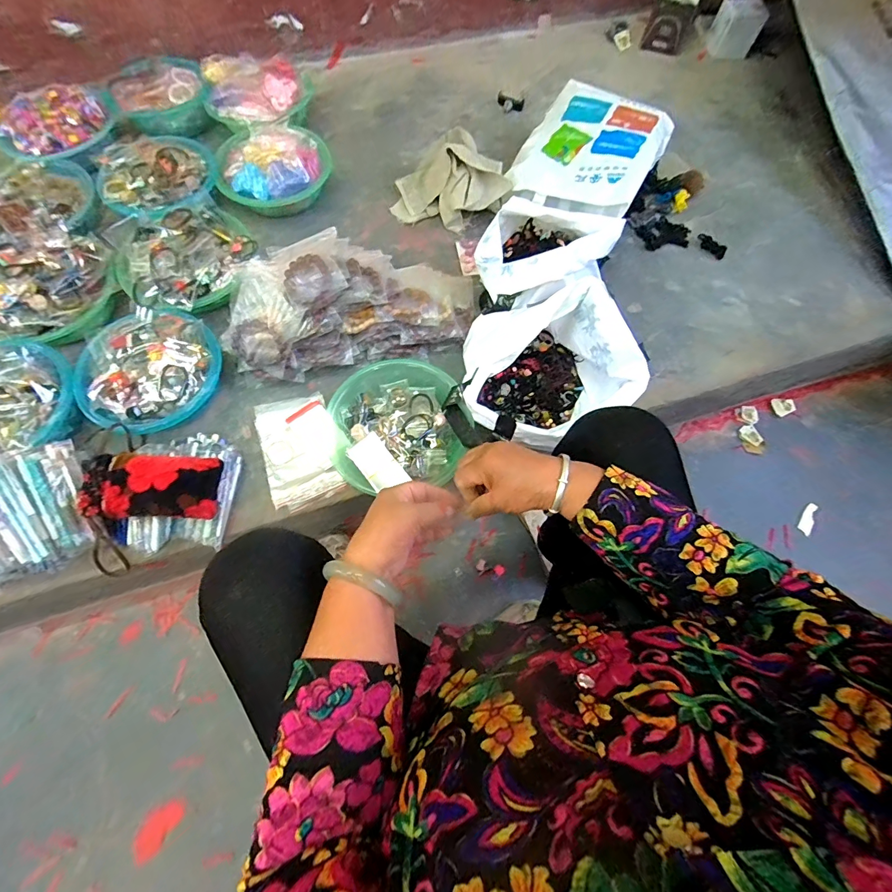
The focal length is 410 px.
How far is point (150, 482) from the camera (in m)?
0.59
